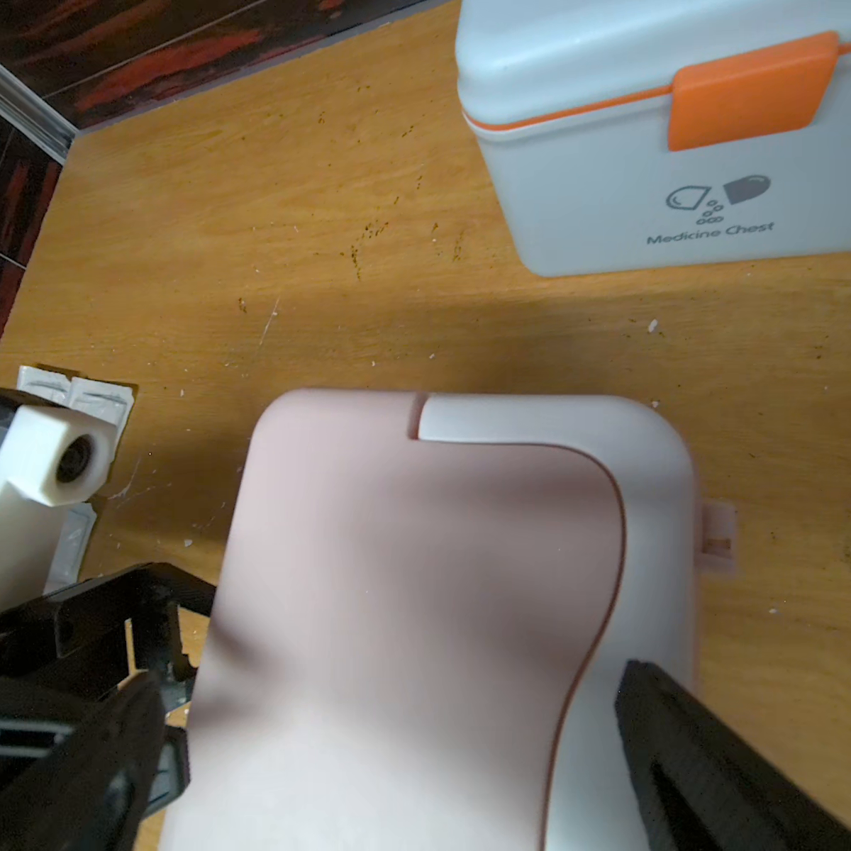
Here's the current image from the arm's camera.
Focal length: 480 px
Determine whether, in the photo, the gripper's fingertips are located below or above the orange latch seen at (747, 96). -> below
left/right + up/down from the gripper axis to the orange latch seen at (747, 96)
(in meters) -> 0.129 m to the right, then 0.110 m up
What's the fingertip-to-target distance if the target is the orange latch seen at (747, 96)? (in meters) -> 0.219 m
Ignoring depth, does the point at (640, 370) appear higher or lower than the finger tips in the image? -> higher
